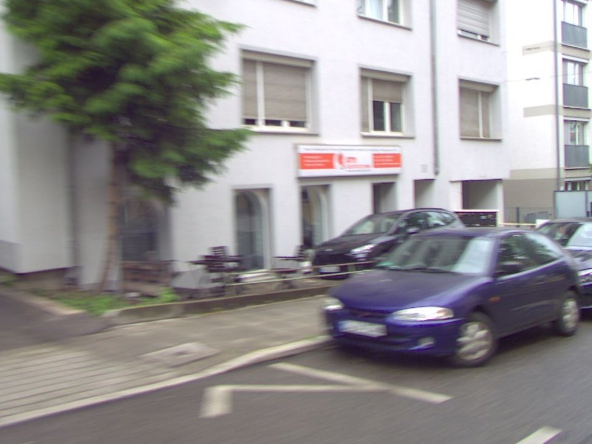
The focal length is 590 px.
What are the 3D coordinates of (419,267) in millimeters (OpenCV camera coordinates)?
(1376, 500, 7258)

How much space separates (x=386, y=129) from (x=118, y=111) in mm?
11099

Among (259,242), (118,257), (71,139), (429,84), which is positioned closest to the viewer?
(71,139)

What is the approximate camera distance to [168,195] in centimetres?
990

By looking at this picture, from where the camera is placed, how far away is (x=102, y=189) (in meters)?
10.8

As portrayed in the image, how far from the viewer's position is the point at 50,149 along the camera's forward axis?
33.1 ft

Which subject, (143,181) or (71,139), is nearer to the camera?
(143,181)

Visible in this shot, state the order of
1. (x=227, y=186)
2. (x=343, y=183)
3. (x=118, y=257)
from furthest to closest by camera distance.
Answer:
(x=343, y=183), (x=227, y=186), (x=118, y=257)

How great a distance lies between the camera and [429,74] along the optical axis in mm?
19742

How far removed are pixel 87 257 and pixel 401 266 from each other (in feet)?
19.8

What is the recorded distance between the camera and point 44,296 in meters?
9.09

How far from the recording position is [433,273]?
22.6 ft

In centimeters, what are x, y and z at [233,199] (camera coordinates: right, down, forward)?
(-145, -51, 1384)

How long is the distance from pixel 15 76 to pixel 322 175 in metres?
8.99

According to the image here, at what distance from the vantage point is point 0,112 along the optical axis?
385 inches

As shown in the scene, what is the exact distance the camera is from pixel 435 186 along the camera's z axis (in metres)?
20.4

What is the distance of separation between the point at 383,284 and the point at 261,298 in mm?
3077

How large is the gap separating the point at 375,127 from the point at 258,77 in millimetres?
4985

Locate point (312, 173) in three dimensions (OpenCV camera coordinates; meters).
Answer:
(0.39, -1.19, 15.33)

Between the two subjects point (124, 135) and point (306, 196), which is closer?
point (124, 135)

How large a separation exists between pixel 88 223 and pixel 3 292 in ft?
7.89

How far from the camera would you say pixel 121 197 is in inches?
451
